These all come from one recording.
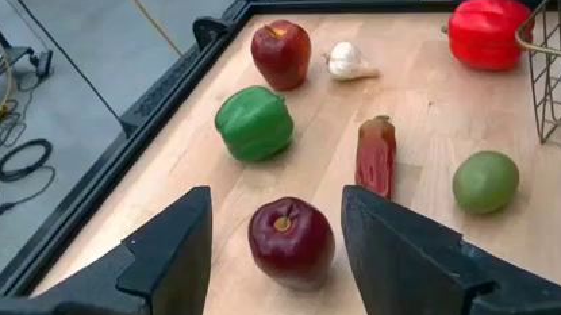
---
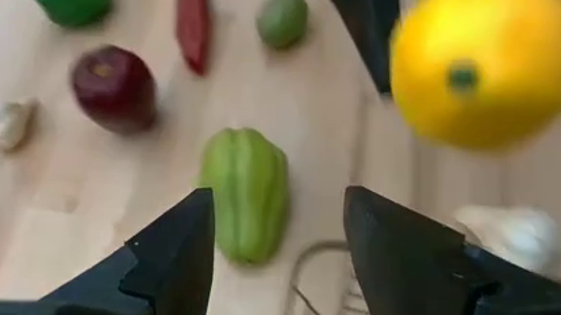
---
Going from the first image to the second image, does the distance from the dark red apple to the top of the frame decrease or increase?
decrease
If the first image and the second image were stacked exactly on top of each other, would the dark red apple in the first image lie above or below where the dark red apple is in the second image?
below
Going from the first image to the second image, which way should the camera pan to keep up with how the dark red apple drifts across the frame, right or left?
left
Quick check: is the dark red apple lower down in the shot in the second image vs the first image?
no
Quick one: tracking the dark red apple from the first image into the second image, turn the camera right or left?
left
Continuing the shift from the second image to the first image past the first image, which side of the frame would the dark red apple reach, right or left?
right
